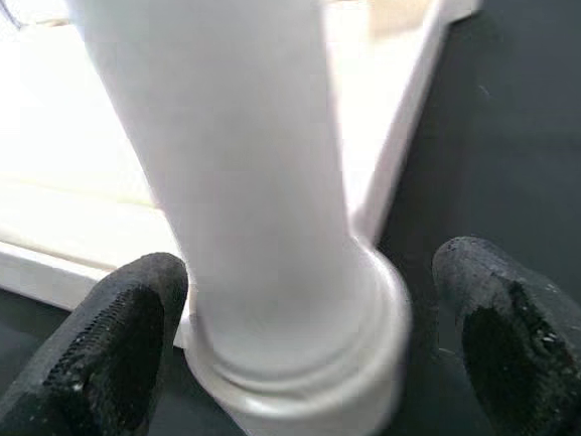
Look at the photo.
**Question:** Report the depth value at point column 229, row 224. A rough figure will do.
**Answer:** 70 mm

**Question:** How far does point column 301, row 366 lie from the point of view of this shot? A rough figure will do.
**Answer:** 87 mm

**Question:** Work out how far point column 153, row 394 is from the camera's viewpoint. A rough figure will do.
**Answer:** 76 mm

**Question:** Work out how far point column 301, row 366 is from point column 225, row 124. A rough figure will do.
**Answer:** 54 mm

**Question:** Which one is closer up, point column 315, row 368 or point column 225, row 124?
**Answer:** Point column 225, row 124

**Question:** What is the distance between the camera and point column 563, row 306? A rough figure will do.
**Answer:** 67 mm

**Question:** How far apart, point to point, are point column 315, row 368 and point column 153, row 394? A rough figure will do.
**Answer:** 33 mm

